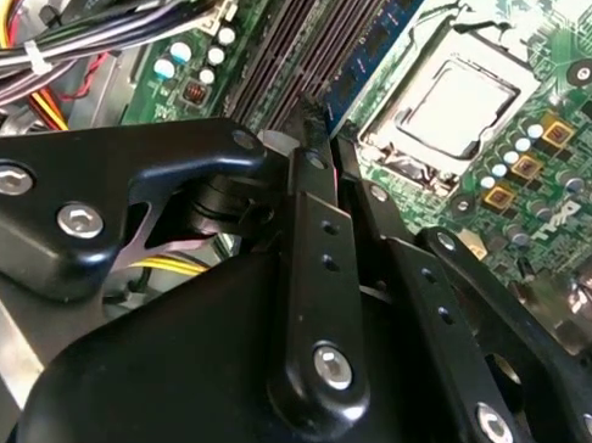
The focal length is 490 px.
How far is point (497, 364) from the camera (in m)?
0.098
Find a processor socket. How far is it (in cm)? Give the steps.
Position in the image: (462, 90)
Edge pixels: (401, 174), (496, 46)
Span in the image = √((496 − 401)² + (174 − 46)²) = 159 px
Physical span ≈ 6.5 cm
Distance from the camera = focal length × physical span ÷ span in the image = 490 × 6.5 ÷ 159 = 20.0 cm
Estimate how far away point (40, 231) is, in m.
0.066
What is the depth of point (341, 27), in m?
0.178
